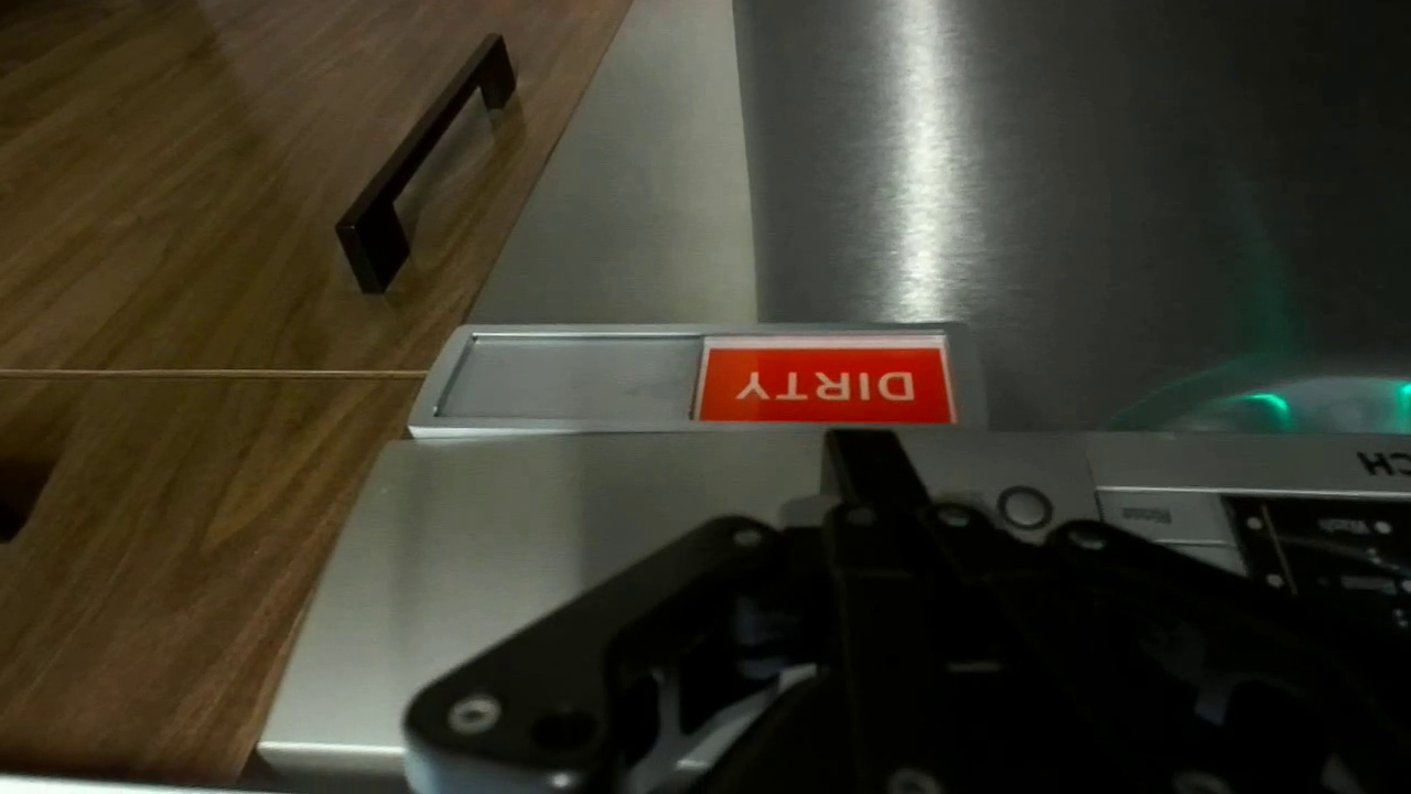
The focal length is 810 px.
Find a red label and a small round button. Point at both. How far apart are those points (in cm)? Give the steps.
Red label: pixel (827, 382), depth ≈ 25.7 cm
Small round button: pixel (1025, 507), depth ≈ 20.6 cm
Difference in the image plane ≈ 5.4 cm
Depth difference = 25.7 − 20.6 = 5.1 cm
Total distance = √(difference in the image plane² + depth difference²) = √(5.4² + 5.1²) = 7.4 cm
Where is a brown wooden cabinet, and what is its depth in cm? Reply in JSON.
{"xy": [222, 200], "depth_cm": 43.9}
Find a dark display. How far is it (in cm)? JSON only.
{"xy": [1333, 550], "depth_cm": 19.1}
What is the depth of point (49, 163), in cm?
49.4
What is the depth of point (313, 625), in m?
0.208
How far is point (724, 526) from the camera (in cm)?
12.1
